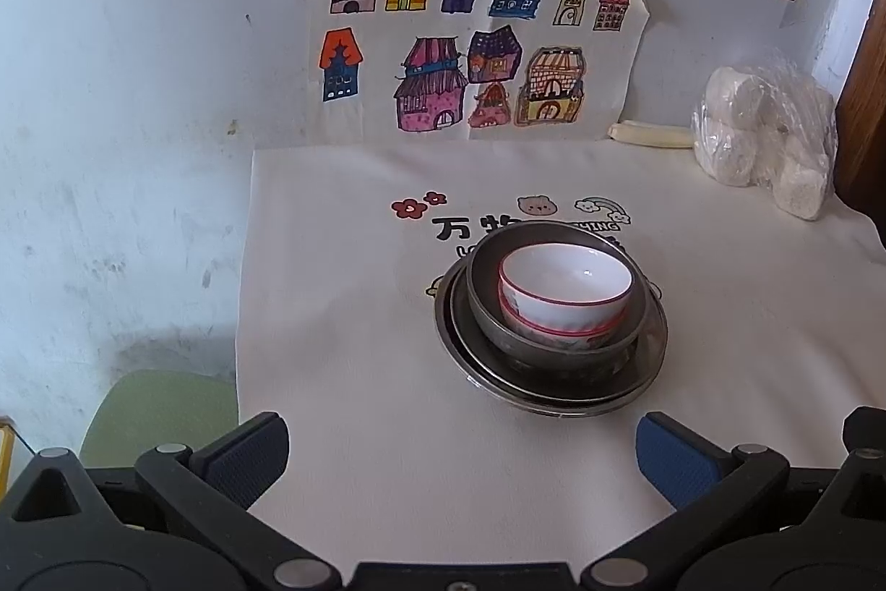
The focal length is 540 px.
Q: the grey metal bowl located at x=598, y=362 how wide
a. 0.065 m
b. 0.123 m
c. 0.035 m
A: b.
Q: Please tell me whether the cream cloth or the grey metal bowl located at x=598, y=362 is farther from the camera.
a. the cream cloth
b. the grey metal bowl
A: a.
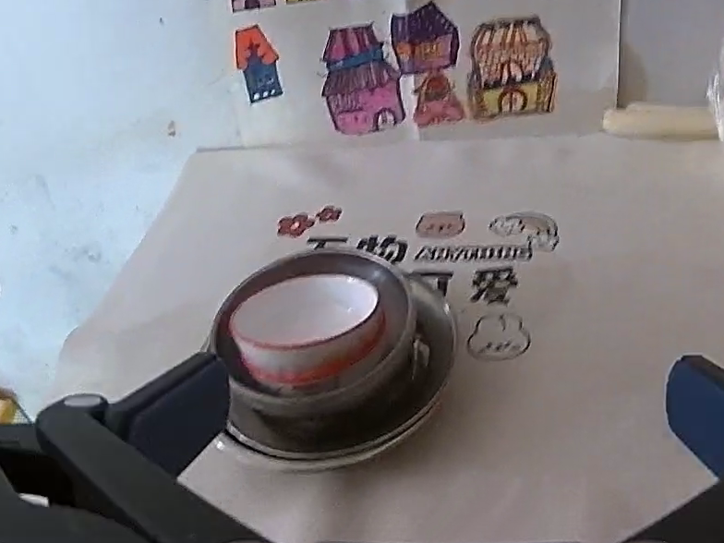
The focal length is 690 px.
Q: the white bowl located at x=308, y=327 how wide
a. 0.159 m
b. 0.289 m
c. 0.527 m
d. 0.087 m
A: d.
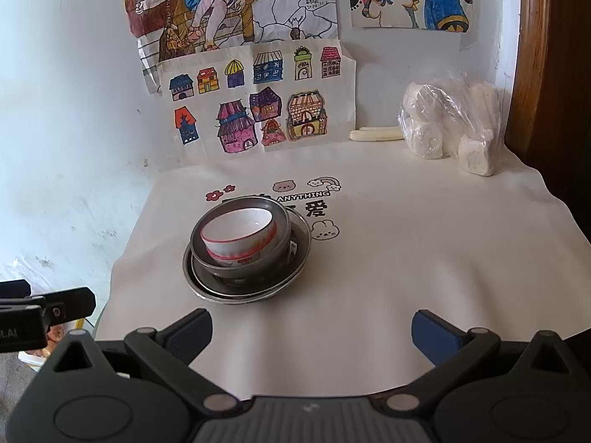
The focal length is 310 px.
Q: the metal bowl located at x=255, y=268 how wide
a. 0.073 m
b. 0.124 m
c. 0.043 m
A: b.
